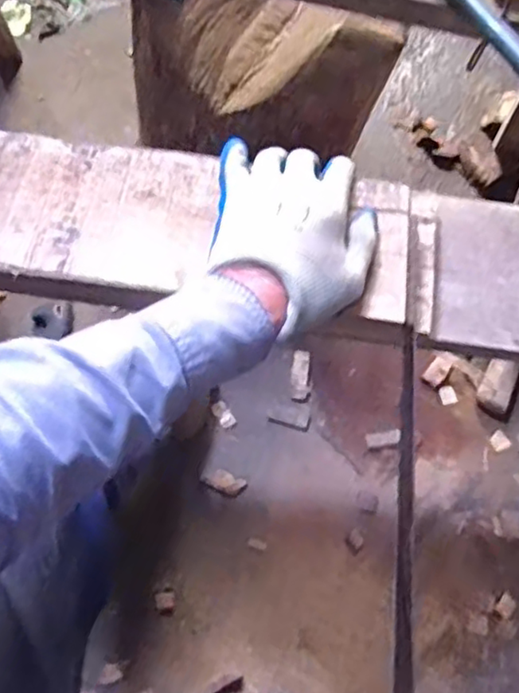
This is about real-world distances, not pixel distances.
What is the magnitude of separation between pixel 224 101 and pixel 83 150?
36.0cm

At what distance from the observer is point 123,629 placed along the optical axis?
834 millimetres

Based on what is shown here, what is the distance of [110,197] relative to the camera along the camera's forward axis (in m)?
0.47

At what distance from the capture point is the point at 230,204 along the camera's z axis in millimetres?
437

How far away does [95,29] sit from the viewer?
1164 mm

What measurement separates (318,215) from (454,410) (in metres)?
0.62

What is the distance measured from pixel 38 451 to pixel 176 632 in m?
0.61

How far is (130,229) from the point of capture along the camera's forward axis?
457 mm

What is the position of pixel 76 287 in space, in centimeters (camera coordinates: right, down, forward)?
(-13.4, -4.4, 45.7)

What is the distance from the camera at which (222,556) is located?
87.3 cm

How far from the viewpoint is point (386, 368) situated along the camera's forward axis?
971 millimetres

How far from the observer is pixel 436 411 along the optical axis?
94.0 centimetres

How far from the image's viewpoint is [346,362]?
38.37 inches

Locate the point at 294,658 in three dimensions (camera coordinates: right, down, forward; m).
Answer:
(0.044, 0.388, 0.835)

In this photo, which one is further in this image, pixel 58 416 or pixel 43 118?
pixel 43 118

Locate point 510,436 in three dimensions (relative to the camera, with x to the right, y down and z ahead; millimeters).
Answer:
(367, 130, 936)

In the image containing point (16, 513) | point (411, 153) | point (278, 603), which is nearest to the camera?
point (16, 513)

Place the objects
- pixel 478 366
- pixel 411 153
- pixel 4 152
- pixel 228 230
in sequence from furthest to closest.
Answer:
1. pixel 411 153
2. pixel 478 366
3. pixel 4 152
4. pixel 228 230

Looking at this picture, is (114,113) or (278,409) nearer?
(278,409)

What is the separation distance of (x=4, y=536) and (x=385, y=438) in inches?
26.54

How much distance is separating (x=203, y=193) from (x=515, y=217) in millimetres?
266

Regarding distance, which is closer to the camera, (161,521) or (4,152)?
(4,152)

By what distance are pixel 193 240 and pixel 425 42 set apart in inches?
38.92
